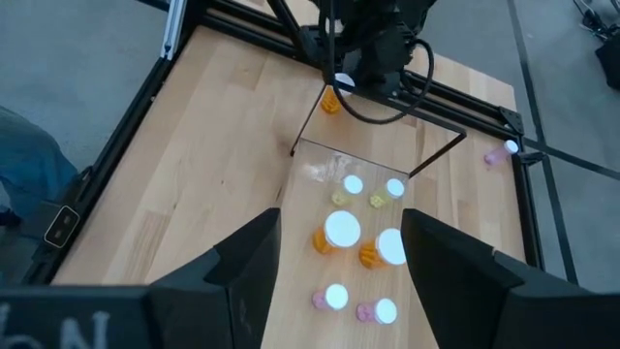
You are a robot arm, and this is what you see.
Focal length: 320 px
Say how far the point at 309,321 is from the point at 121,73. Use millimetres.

My estimate is 1463 mm.

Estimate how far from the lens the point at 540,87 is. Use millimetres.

About 2419 mm from the camera.

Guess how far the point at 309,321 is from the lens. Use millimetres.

Roughly 386 mm.

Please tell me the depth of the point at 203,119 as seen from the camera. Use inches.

20.3 in.

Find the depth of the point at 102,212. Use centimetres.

Depth: 41.4 cm.

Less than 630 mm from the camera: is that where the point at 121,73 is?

nope

